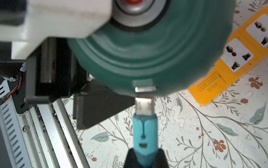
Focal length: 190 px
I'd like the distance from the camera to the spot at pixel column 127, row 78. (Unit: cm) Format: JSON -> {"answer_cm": 7.5}
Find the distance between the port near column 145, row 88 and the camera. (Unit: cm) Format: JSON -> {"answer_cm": 7.6}
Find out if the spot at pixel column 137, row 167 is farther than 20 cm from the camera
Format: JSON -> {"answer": false}
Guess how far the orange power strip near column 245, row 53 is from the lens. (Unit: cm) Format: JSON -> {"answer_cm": 24.7}
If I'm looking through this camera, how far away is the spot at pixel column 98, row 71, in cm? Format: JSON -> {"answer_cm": 7.8}
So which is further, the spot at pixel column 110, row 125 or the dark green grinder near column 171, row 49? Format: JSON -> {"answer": "spot at pixel column 110, row 125"}
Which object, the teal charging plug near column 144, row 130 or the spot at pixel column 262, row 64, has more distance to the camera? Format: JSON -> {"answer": "spot at pixel column 262, row 64"}
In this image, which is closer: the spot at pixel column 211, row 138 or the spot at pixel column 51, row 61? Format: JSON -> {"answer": "spot at pixel column 51, row 61"}
